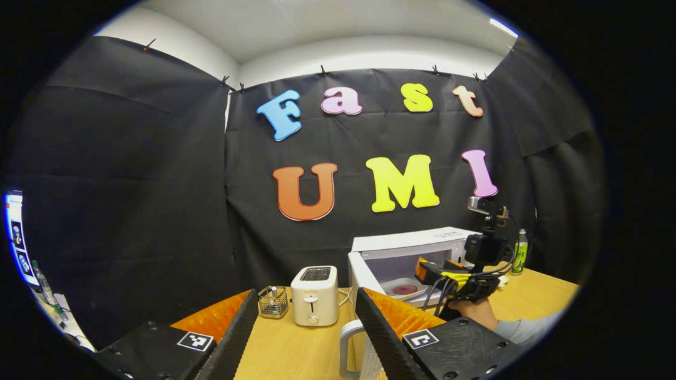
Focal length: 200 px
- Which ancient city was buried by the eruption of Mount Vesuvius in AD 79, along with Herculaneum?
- Pompeii
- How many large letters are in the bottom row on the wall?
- There are three letters in the bottom row.
- How much extra depth does the microwave near 407,244 have over the spot at pixel 335,338 (mm)? Return JSON.
- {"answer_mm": 161}
- Of the spot at pixel 417,148 and the white toaster near 314,295, which is a longer way from the camera? Return JSON.
- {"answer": "spot at pixel 417,148"}
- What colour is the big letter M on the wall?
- Yellow
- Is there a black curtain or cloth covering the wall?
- Yes, black cloth hangs across the wall.
